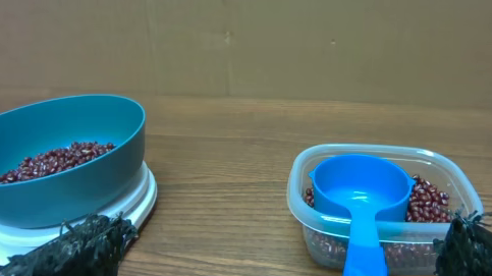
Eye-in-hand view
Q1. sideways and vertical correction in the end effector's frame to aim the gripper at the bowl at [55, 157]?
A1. 23.6 centimetres to the left, 10.7 centimetres down

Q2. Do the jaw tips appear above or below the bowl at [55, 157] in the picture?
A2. below

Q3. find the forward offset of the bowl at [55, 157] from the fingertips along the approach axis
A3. about 21.2 centimetres

